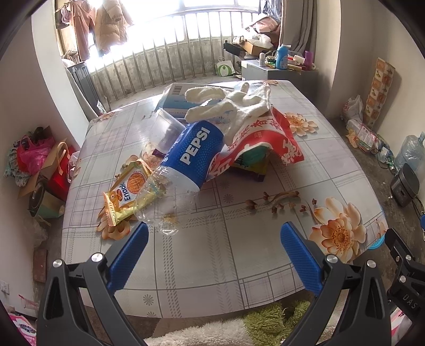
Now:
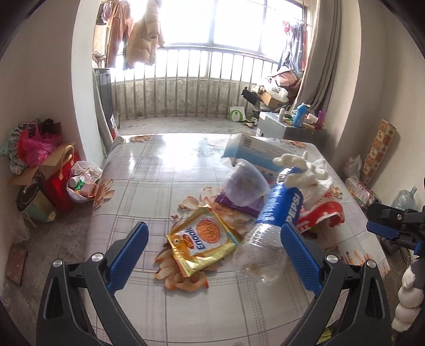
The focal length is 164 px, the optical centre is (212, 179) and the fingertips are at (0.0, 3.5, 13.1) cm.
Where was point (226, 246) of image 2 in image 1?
[148, 195]
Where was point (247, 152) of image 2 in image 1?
[175, 99]
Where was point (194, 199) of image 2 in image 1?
[136, 156]
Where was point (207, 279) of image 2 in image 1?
[130, 228]
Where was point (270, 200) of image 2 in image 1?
[175, 141]
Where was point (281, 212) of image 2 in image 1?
[177, 151]
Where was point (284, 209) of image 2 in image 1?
[182, 147]
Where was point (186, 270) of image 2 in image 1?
[114, 220]
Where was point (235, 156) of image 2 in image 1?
[162, 106]
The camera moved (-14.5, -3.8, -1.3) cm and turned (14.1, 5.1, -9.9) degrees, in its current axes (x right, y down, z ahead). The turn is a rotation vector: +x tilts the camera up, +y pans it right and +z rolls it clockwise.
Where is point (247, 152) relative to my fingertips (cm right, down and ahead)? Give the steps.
Same point in image 1: (175, 99)
Lens distortion: noticeable, but triangulation still works here
Without the rotation = (175, 99) rotated by (-14.1, -5.1, 9.9) degrees = (173, 137)
Disparity in x = 173 − 247 = -74 px
Pixels from centre = 173 − 212 = -39 px
Depth = (focal length × move right − pixels from centre × move ahead) ÷ disparity = (164 × (-14.5) − (-39) × (-1.3)) ÷ (-74) = (-2378 − 50.7) ÷ (-74) = -2428.7 ÷ (-74) = 32.8 cm
Right of the camera ≈ 7.2 cm
Down from the camera ≈ -5.5 cm
Offset = (right, down, depth) − fingertips = (7.2, -5.5, 32.8) − (0.0, 3.5, 13.1) = (7.2, -9.0, 19.7) cm
Between the fingers? no
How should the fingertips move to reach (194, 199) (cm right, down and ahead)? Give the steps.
Same point in image 1: (136, 156)
Lens distortion: too large to triangulate
Estimated depth ≈ 30.9 cm
Right of the camera = (x − centre x) × depth ÷ focal length = (194 − 212) × 30.9 ÷ 164 = -3.4 cm
Down from the camera = (y − centre y) × depth ÷ focal length = (199 − 179) × 30.9 ÷ 164 = 3.8 cm
Offset = (right, down, depth) − fingertips = (-3.4, 3.8, 30.9) − (0.0, 3.5, 13.1) = (-3.4, 0.3, 17.8) cm
Between the fingers? no
